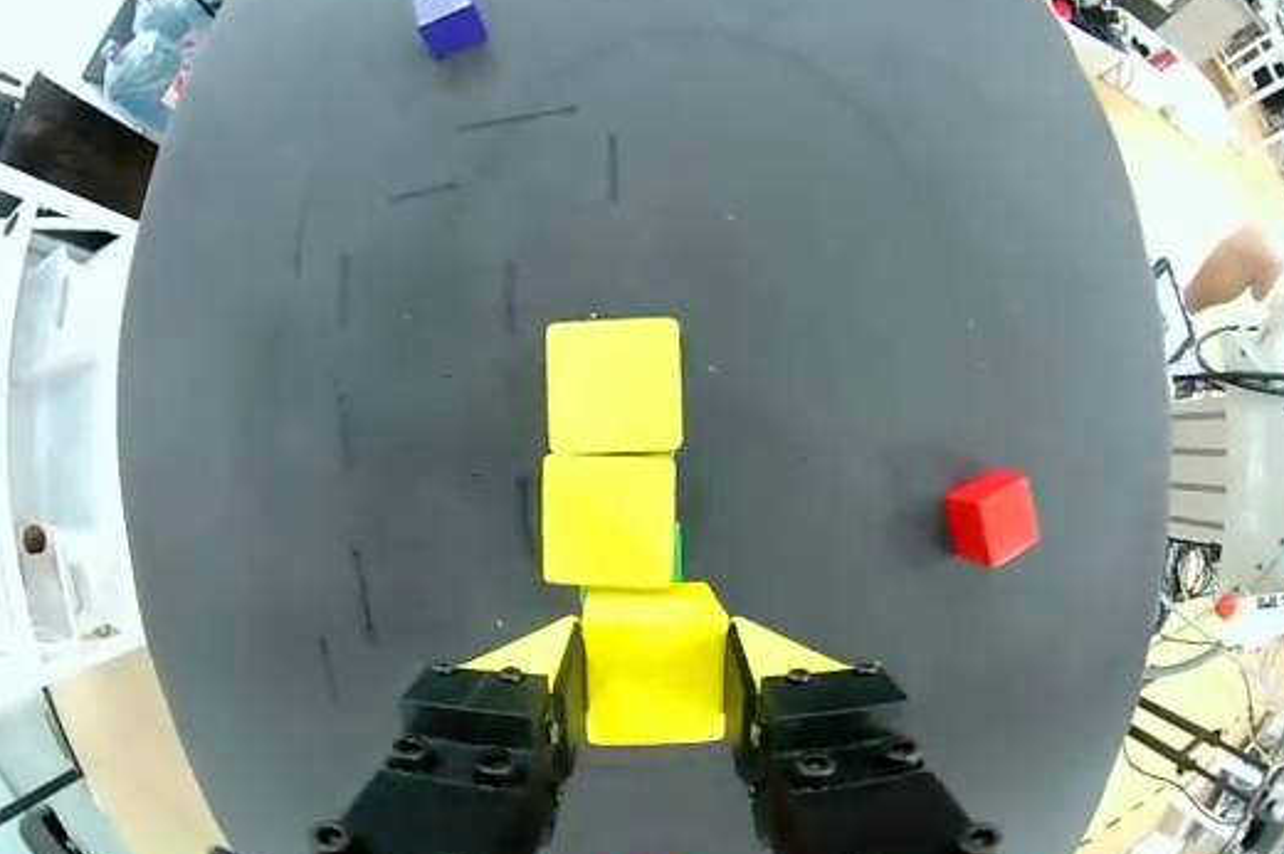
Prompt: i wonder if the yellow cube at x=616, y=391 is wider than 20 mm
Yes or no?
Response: yes

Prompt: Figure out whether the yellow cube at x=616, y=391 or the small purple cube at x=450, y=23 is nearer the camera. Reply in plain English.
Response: The yellow cube, I think.

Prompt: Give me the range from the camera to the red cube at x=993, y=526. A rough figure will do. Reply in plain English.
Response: 173 mm from the camera.

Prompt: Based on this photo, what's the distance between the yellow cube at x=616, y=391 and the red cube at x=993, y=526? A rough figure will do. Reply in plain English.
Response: My estimate is 162 mm.

